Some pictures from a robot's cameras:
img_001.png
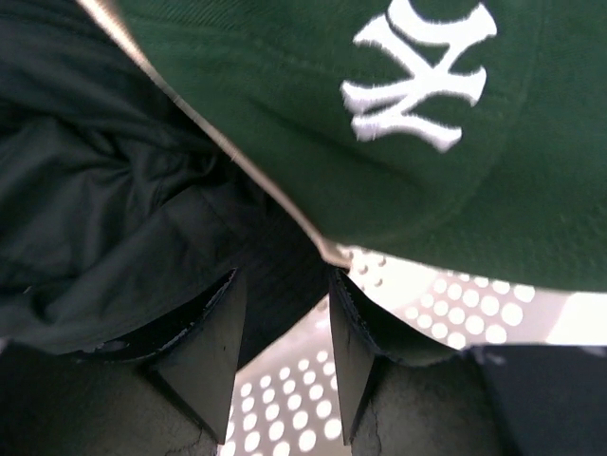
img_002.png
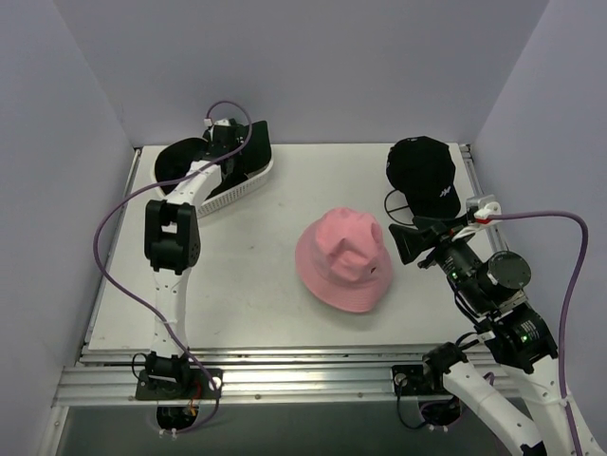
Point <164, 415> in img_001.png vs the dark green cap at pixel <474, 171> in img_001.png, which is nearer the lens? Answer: Point <164, 415> in img_001.png
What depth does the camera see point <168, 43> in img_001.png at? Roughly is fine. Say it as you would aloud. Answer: Eight centimetres
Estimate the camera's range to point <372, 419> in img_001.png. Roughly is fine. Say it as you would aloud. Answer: Six centimetres
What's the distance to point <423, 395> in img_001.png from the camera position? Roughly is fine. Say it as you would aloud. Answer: Five centimetres
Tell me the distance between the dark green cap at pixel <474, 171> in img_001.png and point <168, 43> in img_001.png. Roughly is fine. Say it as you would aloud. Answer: Nine centimetres
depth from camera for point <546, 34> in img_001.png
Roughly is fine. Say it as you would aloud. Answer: Nine centimetres
